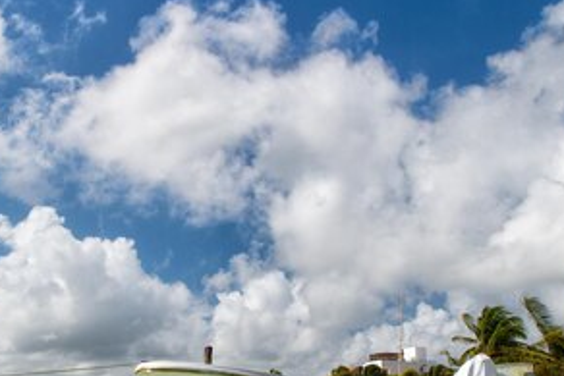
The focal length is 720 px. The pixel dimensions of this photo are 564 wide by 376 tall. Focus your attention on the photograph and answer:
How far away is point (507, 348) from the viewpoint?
37129 mm

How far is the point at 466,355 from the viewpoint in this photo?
41.8 meters

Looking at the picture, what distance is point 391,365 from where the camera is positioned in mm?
72460

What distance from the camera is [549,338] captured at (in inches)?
1351

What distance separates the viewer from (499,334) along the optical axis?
122ft
